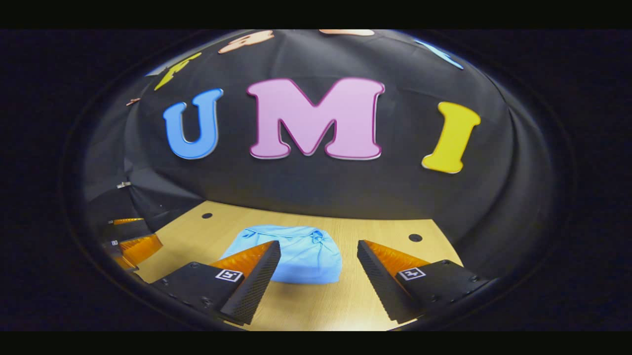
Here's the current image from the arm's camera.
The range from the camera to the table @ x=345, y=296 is 27.6 centimetres.
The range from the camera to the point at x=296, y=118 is 32.8 centimetres.
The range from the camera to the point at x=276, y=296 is 26.7 centimetres.
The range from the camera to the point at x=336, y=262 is 40.1 centimetres.
